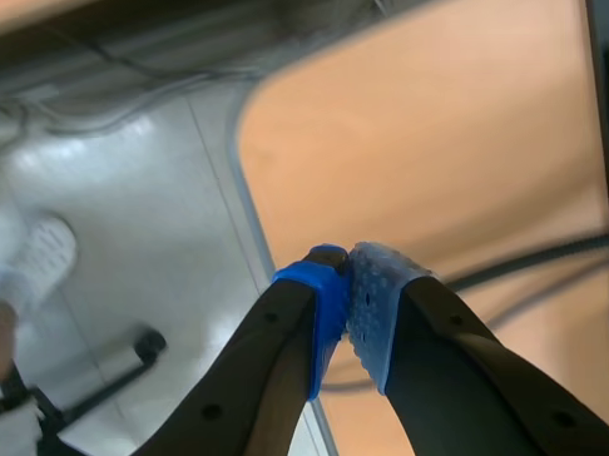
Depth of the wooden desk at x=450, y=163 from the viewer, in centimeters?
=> 33.3 cm
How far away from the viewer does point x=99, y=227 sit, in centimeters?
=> 108.8 cm
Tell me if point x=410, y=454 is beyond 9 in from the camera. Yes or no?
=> yes
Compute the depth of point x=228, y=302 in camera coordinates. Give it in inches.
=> 44.7 in
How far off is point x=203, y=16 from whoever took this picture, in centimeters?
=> 48.6 cm
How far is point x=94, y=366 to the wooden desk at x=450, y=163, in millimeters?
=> 1110 mm
